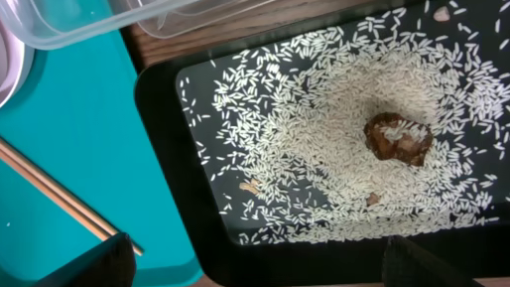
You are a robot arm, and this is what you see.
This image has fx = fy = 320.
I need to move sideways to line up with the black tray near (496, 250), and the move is seventeen centimetres right.
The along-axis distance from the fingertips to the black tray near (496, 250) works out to ten centimetres.
